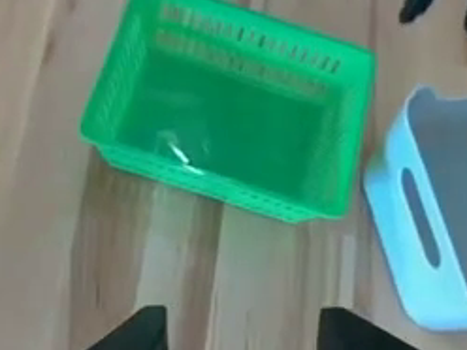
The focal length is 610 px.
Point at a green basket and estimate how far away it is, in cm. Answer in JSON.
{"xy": [228, 102], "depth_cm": 41.1}
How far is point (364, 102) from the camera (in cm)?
36.1
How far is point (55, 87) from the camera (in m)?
0.398
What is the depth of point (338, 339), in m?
0.094
